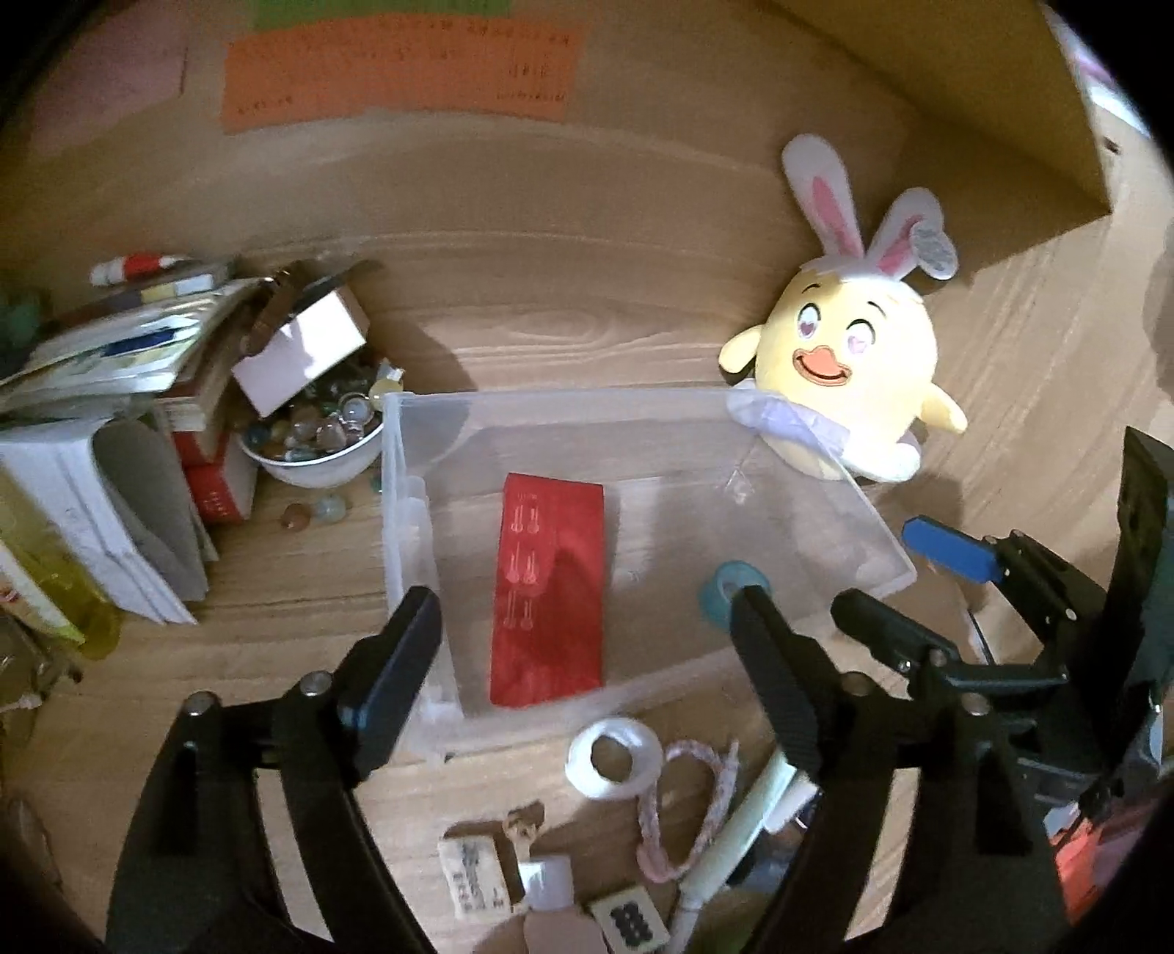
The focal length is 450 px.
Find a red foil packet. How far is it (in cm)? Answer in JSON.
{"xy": [551, 588], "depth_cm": 22.0}
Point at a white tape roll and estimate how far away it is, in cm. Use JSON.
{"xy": [615, 756], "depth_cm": 18.3}
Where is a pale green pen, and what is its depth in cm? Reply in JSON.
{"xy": [742, 830], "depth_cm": 14.2}
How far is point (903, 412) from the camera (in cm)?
27.6
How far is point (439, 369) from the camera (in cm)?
31.2
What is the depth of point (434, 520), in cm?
25.5
